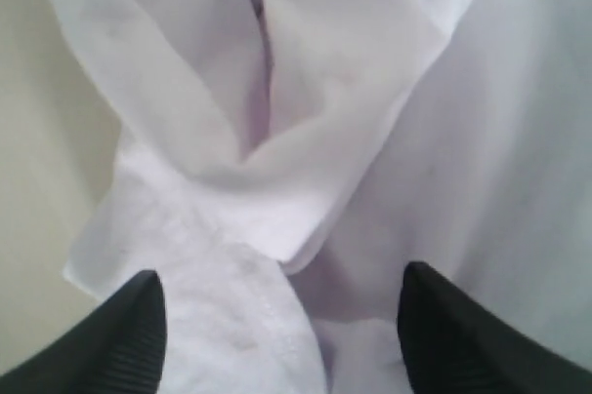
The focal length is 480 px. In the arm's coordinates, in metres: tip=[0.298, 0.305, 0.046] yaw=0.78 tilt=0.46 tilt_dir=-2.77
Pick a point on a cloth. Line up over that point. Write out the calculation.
Cloth: at (334, 127)
Spot straight below the gripper: (325, 252)
Gap right in the picture ~ 0.005 m
Gap up in the picture ~ 0.041 m
Picture right, in the arm's axes = (cos(yaw), sin(yaw)) = (cos(0.78), sin(0.78)) = (0.711, 0.703)
Picture up, in the arm's axes = (-sin(yaw), cos(yaw)) = (-0.703, 0.711)
Move = gap right * picture right + gap up * picture up = 0.005 * (0.711, 0.703) + 0.041 * (-0.703, 0.711) = (-0.025, 0.033) m
Target = tip + move = (0.298, 0.305) + (-0.025, 0.033) = (0.273, 0.338) m
Length of the move = sqrt((-0.025)**2 + 0.033**2) = 0.041 m
Lined up already (within 0.02 m)? 0.041 >= 0.02, so no
